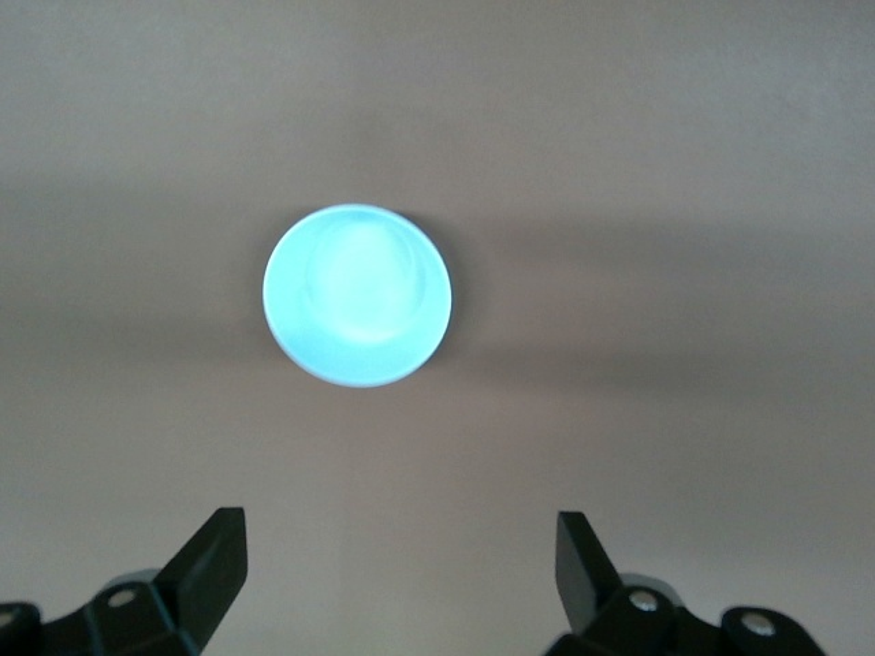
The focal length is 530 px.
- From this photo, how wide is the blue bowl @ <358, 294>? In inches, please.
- About 4.8 in.
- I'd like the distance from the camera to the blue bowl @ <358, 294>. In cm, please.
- Depth: 37.9 cm.
